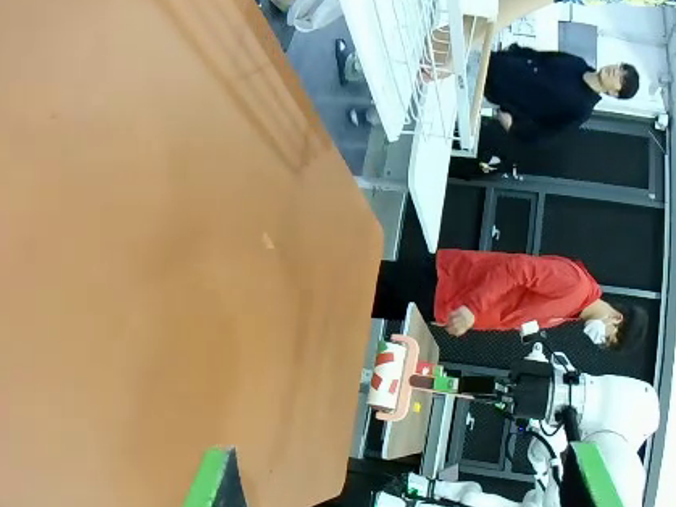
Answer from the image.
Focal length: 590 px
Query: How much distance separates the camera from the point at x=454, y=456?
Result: The point at x=454, y=456 appears at a camera distance of 3.52 m.
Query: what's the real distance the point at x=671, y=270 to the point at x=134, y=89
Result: Taking depth into account, the point at x=671, y=270 and the point at x=134, y=89 are 3.82 m apart.
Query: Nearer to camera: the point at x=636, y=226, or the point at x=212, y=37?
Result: Comparing the point at x=636, y=226 with the point at x=212, y=37, the nearer to the camera is the point at x=212, y=37.
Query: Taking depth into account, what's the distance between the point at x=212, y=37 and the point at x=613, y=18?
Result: The point at x=212, y=37 and the point at x=613, y=18 sit about 4.19 m from each other.
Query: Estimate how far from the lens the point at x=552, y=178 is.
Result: The point at x=552, y=178 sits 3.95 m from the camera.
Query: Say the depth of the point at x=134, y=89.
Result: The distance from the camera to the point at x=134, y=89 is 0.44 m.
